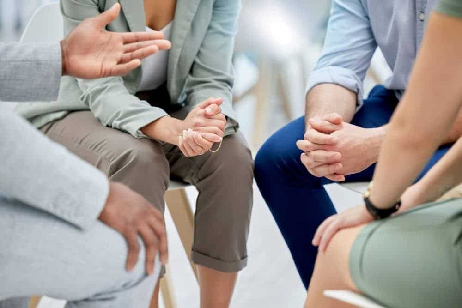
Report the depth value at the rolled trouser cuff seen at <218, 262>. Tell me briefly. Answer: About 2.66 m.
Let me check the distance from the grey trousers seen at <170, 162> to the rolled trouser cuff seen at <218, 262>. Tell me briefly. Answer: I get 0.31 m.
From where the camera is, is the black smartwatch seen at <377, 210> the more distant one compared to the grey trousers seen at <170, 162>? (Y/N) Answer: N
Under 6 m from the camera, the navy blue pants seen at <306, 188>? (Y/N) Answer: Y
